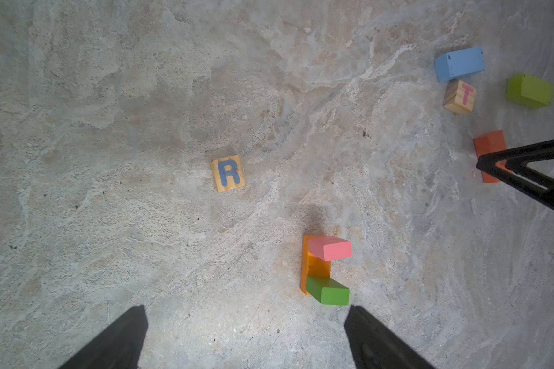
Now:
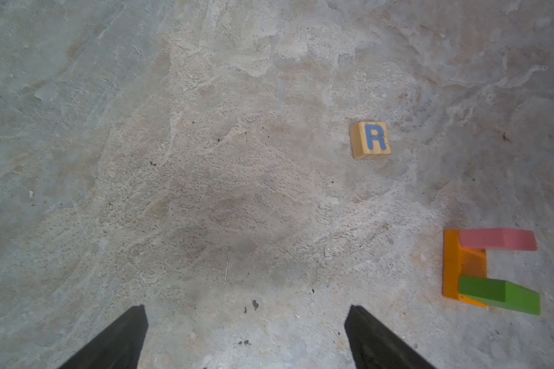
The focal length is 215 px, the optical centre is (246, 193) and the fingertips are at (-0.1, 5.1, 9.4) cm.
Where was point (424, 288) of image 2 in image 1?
[285, 287]
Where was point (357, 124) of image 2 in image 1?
[211, 163]
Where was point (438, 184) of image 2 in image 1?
[299, 195]
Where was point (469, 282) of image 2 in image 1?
[309, 283]
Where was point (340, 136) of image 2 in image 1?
[202, 171]
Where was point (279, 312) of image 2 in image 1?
[162, 338]
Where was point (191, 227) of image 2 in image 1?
[67, 294]
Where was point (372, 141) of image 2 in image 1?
[226, 177]
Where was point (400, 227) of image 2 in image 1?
[264, 243]
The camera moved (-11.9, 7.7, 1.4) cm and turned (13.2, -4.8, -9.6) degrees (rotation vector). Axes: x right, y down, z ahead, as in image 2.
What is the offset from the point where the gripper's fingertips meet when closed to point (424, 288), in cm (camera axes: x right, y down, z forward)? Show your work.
Same point in image 1: (285, 287)
Lens distortion: small
Without the rotation = (285, 287) rotated by (-13.2, 4.8, 9.6) degrees = (288, 364)
Shift in x = 288 - 424 = -136 px
Pixels from centre = 288 - 246 = 42 px
Depth = (focal length * move right - pixels from centre * move ahead) / shift = (215 * (-11.9) - 42 * 1.4) / (-136) = (-2558.5 - 58.8) / (-136) = -2617.3 / (-136) = 19.2 cm
Right of the camera ~ 16.0 cm
Down from the camera ~ 7.9 cm
From the fingertips = (right, down, depth) - fingertips = (16.0, 7.9, 19.2) - (-0.1, 5.1, 9.4) = (16.1, 2.8, 9.8) cm
Is that point where the fingertips would close? no
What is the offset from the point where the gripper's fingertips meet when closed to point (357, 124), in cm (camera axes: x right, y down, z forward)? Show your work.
Same point in image 1: (211, 163)
Lens distortion: small
Without the rotation = (211, 163) rotated by (-13.2, 4.8, 9.6) degrees = (231, 209)
Shift in x = 231 - 357 = -126 px
Pixels from centre = 231 - 246 = -15 px
Depth = (focal length * move right - pixels from centre * move ahead) / shift = (215 * (-11.9) - (-15) * 1.4) / (-126) = (-2558.5 - (-21)) / (-126) = -2537.5 / (-126) = 20.1 cm
Right of the camera ~ 10.3 cm
Down from the camera ~ -6.1 cm
From the fingertips = (right, down, depth) - fingertips = (10.3, -6.1, 20.1) - (-0.1, 5.1, 9.4) = (10.4, -11.2, 10.7) cm
Is that point where the fingertips would close? no
